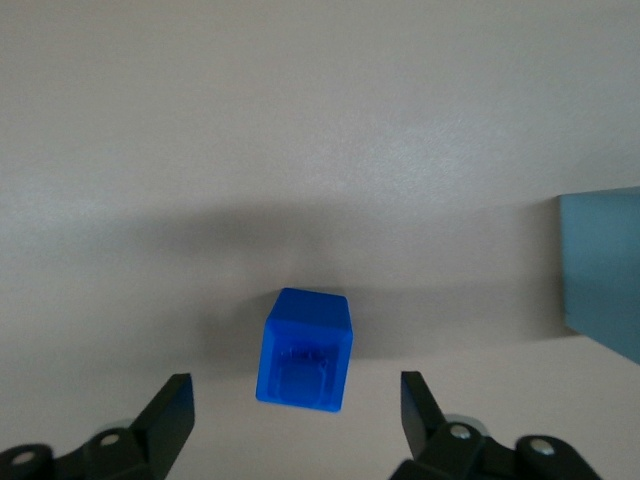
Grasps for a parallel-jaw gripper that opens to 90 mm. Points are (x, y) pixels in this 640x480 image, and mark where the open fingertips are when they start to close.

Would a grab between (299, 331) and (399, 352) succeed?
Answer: No

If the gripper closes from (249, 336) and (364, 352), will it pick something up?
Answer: Yes

